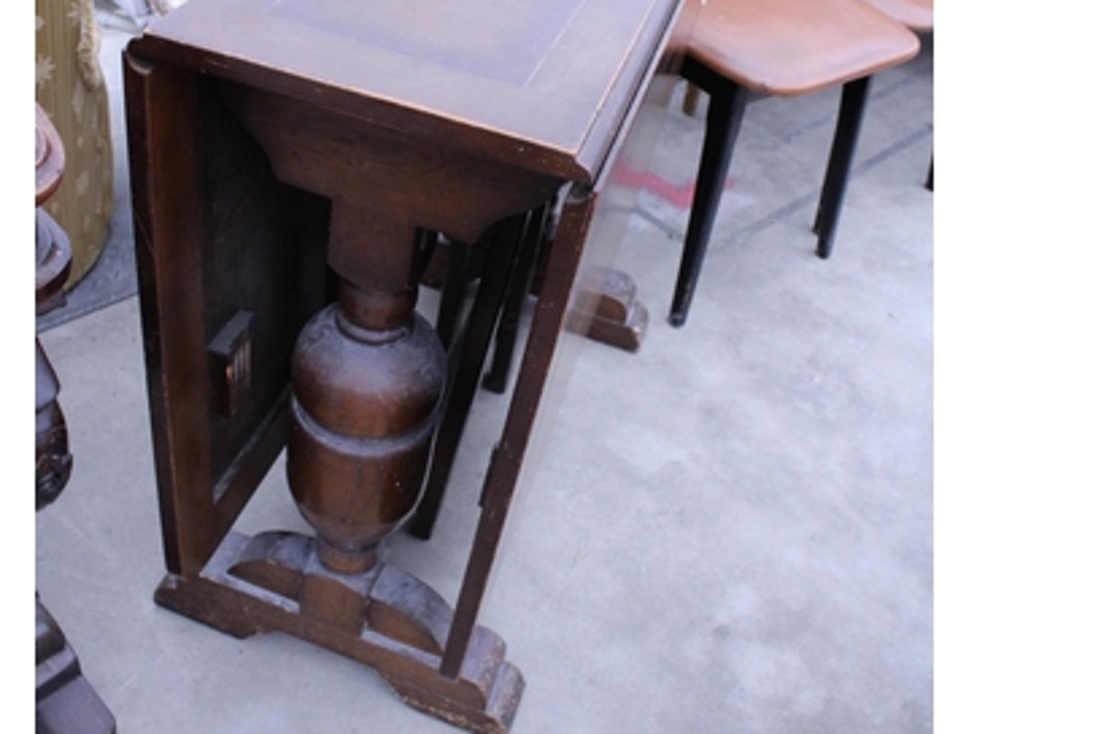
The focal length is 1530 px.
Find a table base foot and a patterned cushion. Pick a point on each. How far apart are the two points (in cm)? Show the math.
Table base foot: pixel (354, 624), depth ~ 187.5 cm
Patterned cushion: pixel (71, 82), depth ~ 218.0 cm
Difference across the image ~ 81.8 cm
Depth difference = 218.0 - 187.5 = 30.5 cm
Total distance = sqrt(difference across the image**2 + depth difference**2) = sqrt(81.8**2 + 30.5**2) = 87.3 cm
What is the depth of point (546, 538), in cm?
213.7
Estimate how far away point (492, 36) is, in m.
1.520
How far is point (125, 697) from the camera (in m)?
1.844
